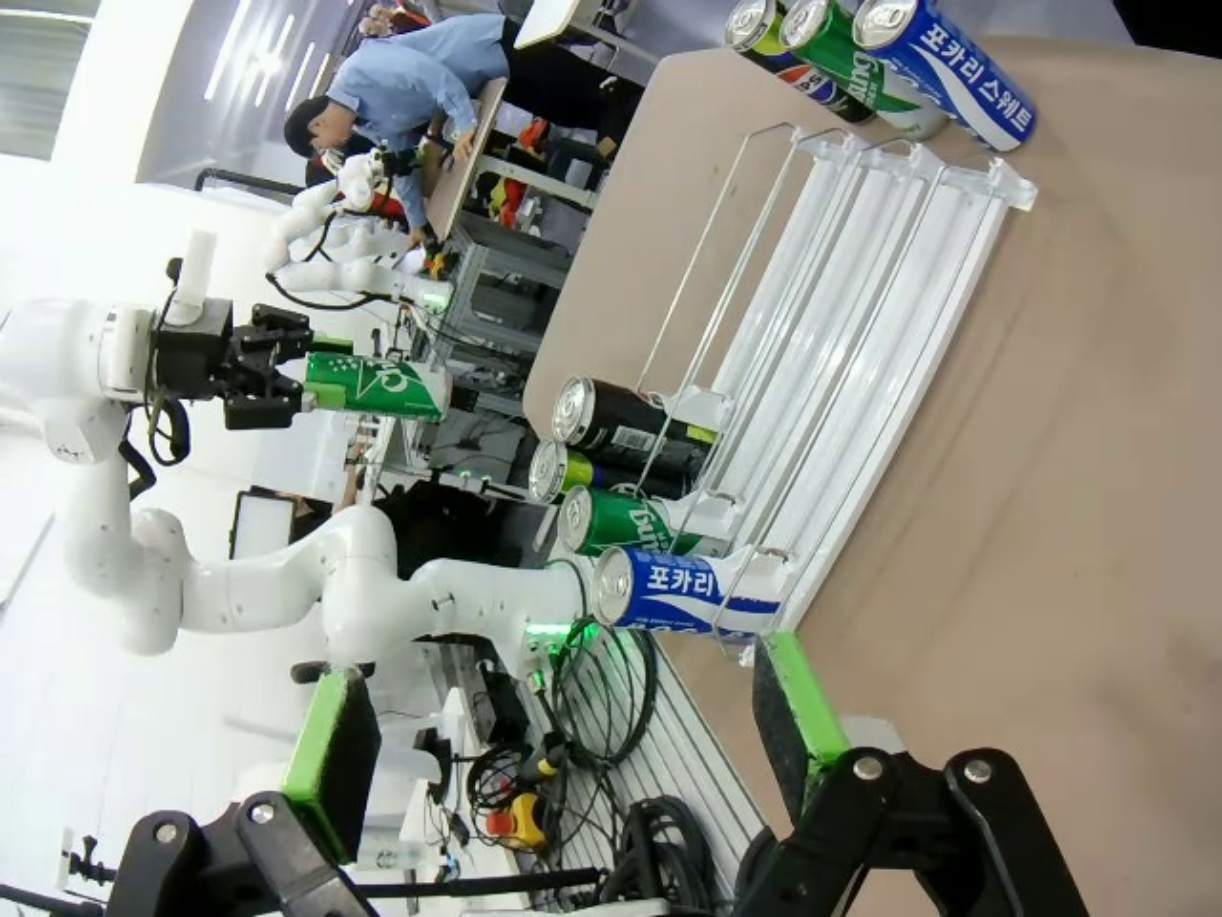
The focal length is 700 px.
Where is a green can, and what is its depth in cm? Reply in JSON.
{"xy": [600, 520], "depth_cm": 49.6}
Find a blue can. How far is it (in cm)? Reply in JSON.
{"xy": [909, 37], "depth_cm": 31.0}
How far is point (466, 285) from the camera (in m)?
2.385
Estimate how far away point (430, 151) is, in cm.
244.9
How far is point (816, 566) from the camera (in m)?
0.469
